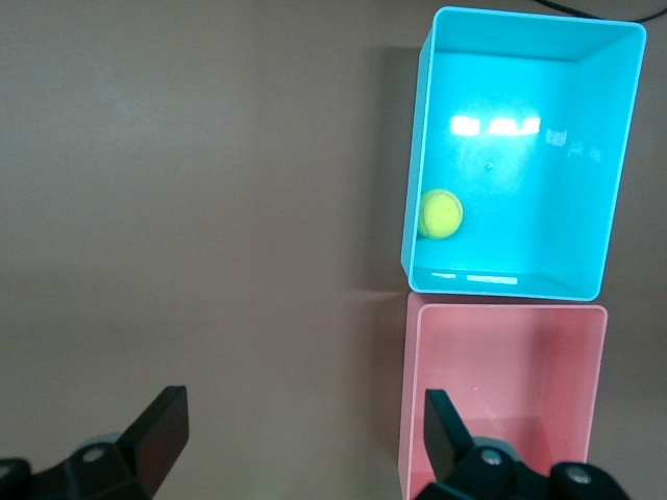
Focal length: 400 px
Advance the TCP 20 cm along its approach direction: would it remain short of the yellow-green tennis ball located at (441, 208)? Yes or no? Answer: yes
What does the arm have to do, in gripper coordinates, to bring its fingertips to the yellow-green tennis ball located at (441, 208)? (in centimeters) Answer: It's 15.0 cm right, 7.3 cm up and 36.7 cm forward.
